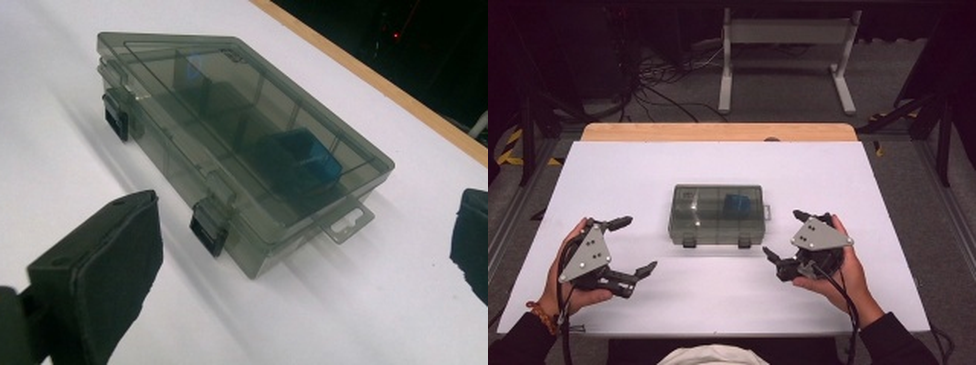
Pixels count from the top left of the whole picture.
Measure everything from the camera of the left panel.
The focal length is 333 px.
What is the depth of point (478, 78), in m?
1.72
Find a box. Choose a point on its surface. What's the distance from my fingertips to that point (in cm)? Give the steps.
Where the fingertips would meet: pixel (304, 201), depth ≈ 11.2 cm
Box: pixel (234, 143), depth ≈ 27.2 cm
Ahead = object depth - fingertip depth = 27.2 - 11.2 = 16.0 cm
Right of the fingertips ≈ -4.5 cm
Down from the fingertips ≈ -3.8 cm
Distance = √(ahead² + right² + down²) = √(16.0² + (-4.5)² + (-3.8)²) = 17.0 cm
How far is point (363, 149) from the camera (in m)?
0.26
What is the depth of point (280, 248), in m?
0.18
